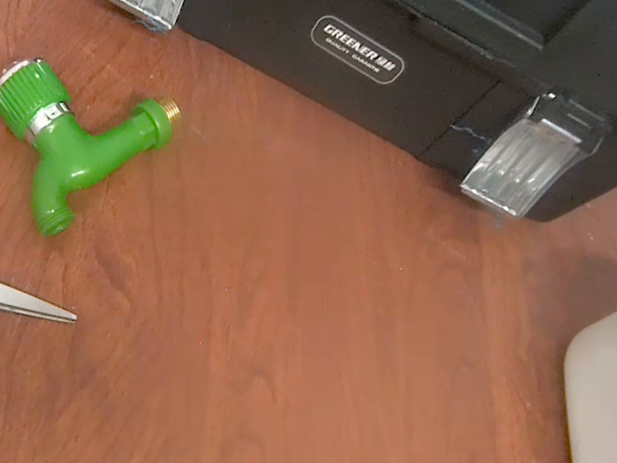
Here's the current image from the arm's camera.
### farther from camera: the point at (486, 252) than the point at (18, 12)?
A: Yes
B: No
A

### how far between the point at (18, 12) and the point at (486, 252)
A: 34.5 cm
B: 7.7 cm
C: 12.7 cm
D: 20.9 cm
A

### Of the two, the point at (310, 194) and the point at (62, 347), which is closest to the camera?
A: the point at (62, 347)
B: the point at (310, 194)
A

